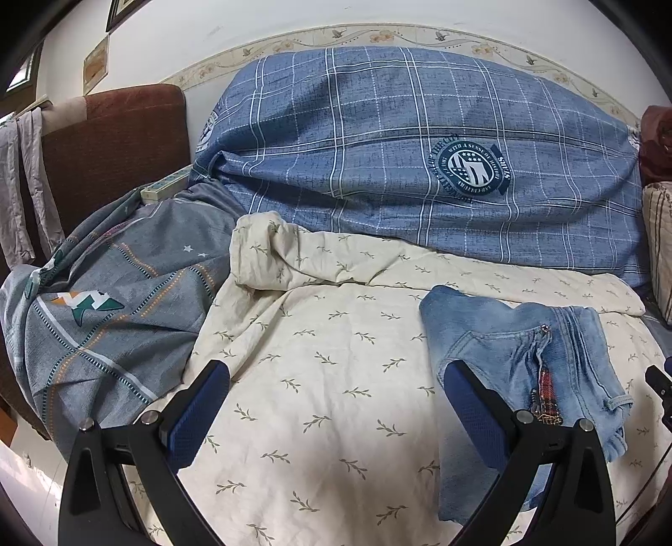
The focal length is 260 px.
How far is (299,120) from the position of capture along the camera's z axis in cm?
41.0

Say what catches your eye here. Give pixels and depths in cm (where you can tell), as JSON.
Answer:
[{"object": "grey patterned quilt", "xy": [109, 302]}, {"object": "large blue plaid duvet", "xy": [420, 159], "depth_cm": 39.6}, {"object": "brown headboard", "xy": [114, 138]}, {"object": "light blue denim pants", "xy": [517, 357], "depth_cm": 18.8}, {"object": "cream leaf-print blanket", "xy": [328, 378], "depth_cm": 25.3}]

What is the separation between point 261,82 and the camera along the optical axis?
1.326 ft

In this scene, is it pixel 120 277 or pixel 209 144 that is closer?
pixel 120 277

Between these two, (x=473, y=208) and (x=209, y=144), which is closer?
(x=473, y=208)

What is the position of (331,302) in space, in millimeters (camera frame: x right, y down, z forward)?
(-5, 18, 355)

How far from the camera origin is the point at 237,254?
32.6cm

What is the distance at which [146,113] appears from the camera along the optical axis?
19.67 inches

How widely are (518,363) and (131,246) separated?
493 millimetres

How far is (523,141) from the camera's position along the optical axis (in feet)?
1.117

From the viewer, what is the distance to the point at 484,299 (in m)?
0.245

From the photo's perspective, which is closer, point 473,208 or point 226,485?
point 226,485

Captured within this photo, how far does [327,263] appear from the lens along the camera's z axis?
0.393 metres

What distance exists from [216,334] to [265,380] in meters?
0.085

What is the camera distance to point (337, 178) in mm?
392

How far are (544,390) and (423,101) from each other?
1.572 ft

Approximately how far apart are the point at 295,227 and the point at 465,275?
28.9 centimetres

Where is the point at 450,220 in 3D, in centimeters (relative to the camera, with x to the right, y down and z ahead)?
(19.2, -11.5, 39.0)
